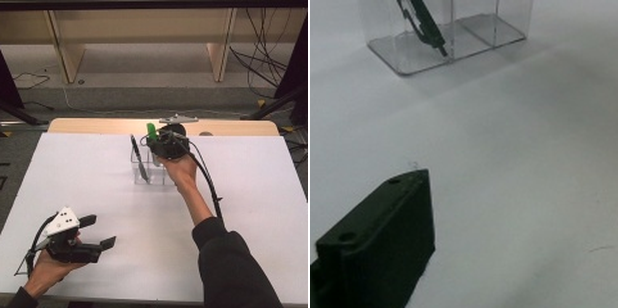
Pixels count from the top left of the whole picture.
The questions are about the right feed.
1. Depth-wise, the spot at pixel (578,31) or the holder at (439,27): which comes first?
The holder at (439,27).
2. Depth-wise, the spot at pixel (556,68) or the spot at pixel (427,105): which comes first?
The spot at pixel (427,105).
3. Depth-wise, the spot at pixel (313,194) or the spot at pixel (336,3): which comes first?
The spot at pixel (313,194).
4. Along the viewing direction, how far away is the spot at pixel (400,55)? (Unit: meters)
0.256 m.
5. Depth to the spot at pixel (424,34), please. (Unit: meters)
0.254 m.
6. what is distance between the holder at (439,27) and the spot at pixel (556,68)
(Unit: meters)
0.099 m.
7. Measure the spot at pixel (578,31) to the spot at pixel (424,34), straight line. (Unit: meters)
0.169 m.
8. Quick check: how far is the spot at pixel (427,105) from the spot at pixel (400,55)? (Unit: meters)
0.041 m.
